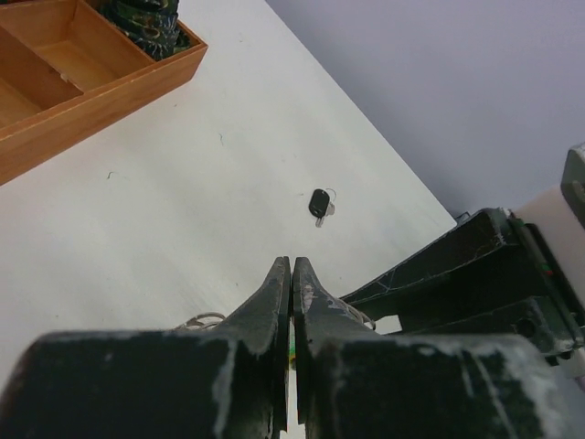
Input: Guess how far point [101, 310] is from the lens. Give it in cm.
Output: I'd say 23 cm.
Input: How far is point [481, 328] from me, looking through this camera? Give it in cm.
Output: Approximately 16 cm.
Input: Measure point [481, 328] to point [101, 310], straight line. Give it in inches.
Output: About 9 in apart.
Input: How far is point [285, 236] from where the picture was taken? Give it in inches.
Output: Point [285, 236] sits about 15 in away.
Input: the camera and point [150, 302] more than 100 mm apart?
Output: yes
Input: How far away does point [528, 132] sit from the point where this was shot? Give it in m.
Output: I'd estimate 0.60 m.
